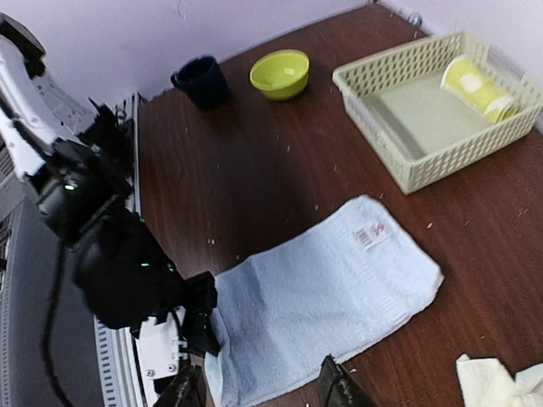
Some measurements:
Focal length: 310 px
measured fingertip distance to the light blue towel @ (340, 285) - 0.291 m
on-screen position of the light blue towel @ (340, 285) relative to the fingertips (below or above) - above
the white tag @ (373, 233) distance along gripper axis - 0.271 m
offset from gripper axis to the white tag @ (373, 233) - right: 0.145 m, down: 0.083 m
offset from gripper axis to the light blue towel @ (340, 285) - right: 0.100 m, down: 0.138 m
